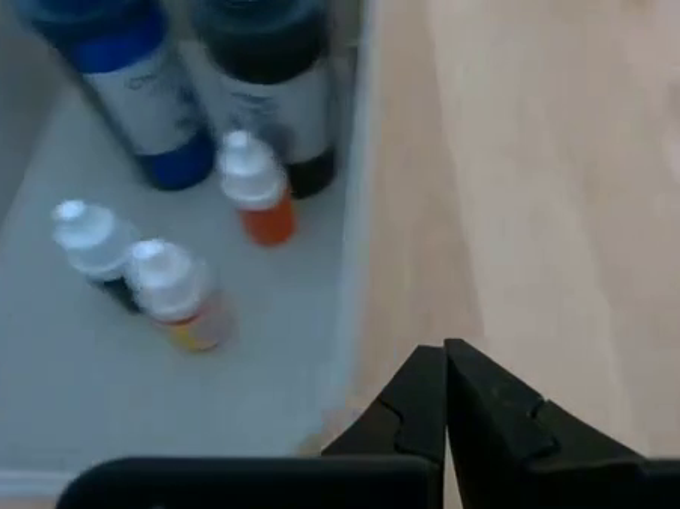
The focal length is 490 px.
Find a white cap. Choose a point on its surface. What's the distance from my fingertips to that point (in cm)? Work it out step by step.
Where the fingertips would meet: at (443, 356), depth ≈ 10.9 cm
White cap: at (97, 238), depth ≈ 13.3 cm
Forward = object depth - fingertip depth = 13.3 - 10.9 = 2.4 cm
Right of the fingertips ≈ -9.2 cm
Down from the fingertips ≈ -2.8 cm
Distance = √(forward² + right² + down²) = √(2.4² + (-9.2)² + (-2.8)²) = 9.9 cm
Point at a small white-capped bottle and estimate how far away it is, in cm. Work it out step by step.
Pixel: (171, 277)
Edge pixels: (144, 310), (211, 277)
Size in pixels = √((211 - 144)² + (310 - 277)²) = 75 px
True size ≈ 2.0 cm
Distance = focal length × true size / size in pixels = 490 × 2.0 / 75 = 13.1 cm
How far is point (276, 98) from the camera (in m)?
0.139
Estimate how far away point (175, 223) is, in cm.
18.2
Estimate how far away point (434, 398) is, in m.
0.076
